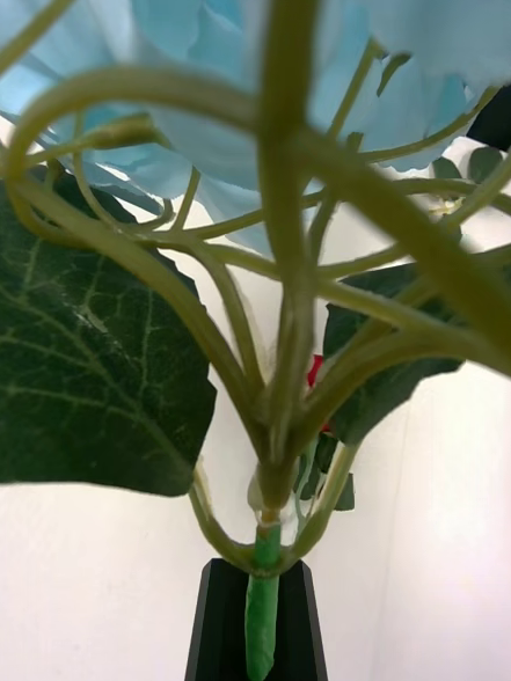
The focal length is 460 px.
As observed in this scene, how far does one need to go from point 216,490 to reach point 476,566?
0.944 ft

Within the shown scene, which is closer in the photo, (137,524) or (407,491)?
(137,524)

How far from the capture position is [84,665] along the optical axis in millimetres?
351

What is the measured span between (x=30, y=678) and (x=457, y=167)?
2.010ft

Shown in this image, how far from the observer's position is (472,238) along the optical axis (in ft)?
1.614

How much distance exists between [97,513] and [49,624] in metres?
0.089

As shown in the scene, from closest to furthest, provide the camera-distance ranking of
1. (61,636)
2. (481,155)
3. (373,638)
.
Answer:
(61,636)
(373,638)
(481,155)

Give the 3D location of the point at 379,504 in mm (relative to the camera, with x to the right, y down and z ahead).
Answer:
(119, 158, 433)

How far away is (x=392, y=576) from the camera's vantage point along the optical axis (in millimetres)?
430

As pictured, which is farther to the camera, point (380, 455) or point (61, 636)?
point (380, 455)

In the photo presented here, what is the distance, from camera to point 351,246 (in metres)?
0.450

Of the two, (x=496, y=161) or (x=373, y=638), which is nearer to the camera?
(x=373, y=638)

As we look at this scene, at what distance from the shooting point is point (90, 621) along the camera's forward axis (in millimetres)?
355

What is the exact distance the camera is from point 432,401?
460 mm

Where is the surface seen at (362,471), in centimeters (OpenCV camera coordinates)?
(10.2, 12.6, 43.1)

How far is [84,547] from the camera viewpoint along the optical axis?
0.359 meters

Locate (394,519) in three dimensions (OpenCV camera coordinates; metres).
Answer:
(0.135, 0.174, 0.436)

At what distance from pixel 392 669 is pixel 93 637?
0.277 m

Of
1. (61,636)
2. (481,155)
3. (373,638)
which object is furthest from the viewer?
(481,155)

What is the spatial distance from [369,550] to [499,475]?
0.169 metres

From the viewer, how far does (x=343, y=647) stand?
410 millimetres

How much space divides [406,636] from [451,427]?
206 millimetres

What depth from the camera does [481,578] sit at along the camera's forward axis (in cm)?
45.8
